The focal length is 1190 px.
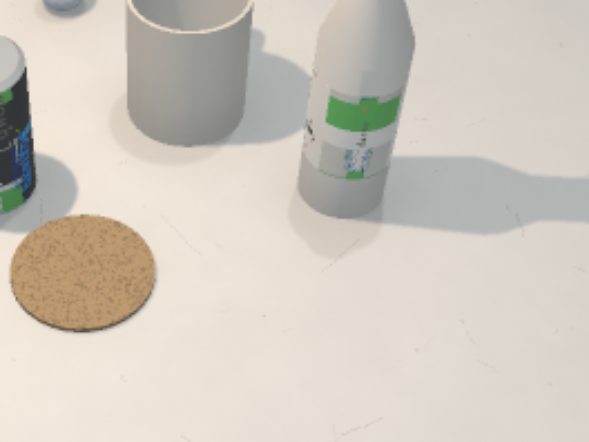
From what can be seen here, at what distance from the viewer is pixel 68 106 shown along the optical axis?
0.903 meters

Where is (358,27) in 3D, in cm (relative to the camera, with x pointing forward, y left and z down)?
(73.7, -3.7, -11.7)

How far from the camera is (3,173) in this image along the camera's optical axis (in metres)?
0.789

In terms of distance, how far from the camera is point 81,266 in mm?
795

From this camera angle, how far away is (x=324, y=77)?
0.769m

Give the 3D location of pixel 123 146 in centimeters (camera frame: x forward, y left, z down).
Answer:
(87.9, 12.6, -5.5)

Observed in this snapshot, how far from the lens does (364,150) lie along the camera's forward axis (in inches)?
31.60

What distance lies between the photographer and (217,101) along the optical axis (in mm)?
860

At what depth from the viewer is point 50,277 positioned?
78.6 centimetres

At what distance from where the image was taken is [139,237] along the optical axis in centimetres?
81.7

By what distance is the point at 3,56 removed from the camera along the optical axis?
75.4 cm

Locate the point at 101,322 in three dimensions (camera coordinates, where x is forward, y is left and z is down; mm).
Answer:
(767, 124, 67)

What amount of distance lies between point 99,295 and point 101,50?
10.00 inches
